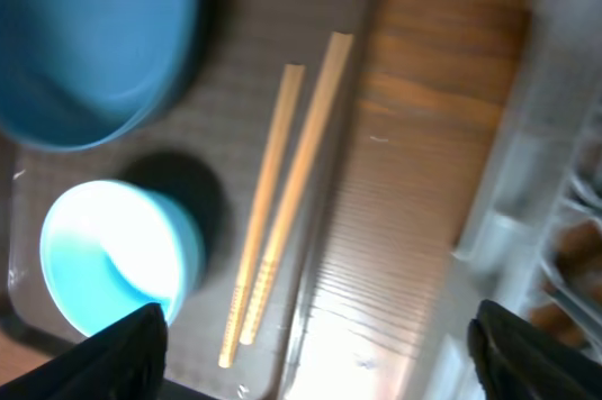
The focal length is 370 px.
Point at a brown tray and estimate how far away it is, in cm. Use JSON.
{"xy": [189, 156], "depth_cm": 28.2}
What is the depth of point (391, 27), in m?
0.239
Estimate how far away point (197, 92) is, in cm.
27.4
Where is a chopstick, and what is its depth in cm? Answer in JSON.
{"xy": [340, 44], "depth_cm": 24.5}
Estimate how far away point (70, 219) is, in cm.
27.0
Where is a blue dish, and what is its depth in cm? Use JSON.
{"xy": [72, 65], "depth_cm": 29.5}
